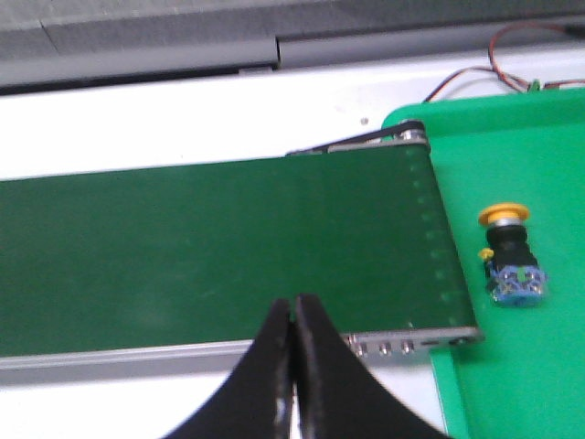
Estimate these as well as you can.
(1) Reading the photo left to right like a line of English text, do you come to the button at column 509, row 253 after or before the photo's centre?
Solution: after
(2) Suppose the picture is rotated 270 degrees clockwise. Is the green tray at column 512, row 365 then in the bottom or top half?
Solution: top
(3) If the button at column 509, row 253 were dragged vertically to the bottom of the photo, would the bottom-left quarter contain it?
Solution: no
